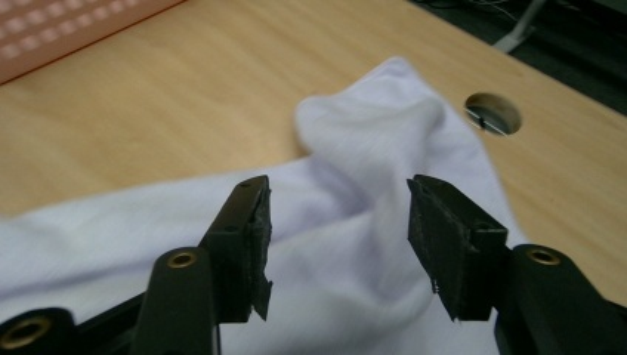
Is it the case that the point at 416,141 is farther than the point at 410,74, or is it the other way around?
the point at 410,74

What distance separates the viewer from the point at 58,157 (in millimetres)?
230

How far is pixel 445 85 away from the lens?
0.966ft

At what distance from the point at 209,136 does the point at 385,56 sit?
0.18 meters

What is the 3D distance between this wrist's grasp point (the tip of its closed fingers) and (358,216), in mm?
106

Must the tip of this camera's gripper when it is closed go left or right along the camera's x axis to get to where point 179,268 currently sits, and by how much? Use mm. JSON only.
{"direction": "left", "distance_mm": 35}

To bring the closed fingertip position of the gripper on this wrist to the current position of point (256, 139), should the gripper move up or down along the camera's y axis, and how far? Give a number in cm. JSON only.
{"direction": "up", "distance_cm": 3.5}

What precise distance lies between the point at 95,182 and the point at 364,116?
204 millimetres

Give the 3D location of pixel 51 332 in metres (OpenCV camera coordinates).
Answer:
(-0.044, 0.026, 0.054)

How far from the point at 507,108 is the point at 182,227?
284mm

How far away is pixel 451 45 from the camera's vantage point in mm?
327

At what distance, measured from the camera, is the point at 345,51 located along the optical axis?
31.1cm

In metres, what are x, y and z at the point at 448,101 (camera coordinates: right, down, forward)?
(0.120, -0.067, 0.283)

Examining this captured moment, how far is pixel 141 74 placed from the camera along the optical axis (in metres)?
0.28

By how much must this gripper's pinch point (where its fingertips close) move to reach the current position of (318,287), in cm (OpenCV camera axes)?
(-0.5, 6.0, 8.2)

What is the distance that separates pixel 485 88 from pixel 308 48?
170 mm

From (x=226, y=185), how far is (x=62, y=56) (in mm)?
205

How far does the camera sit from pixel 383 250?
199 mm

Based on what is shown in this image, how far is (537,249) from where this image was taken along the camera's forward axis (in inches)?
2.66

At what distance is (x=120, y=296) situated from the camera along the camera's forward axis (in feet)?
0.59

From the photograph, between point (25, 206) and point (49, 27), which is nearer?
point (25, 206)

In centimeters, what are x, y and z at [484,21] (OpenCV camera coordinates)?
(79.1, -71.9, 147.3)

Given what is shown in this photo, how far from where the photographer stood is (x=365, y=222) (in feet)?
0.69

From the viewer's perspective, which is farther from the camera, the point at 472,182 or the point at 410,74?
the point at 410,74

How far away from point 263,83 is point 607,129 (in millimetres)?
301
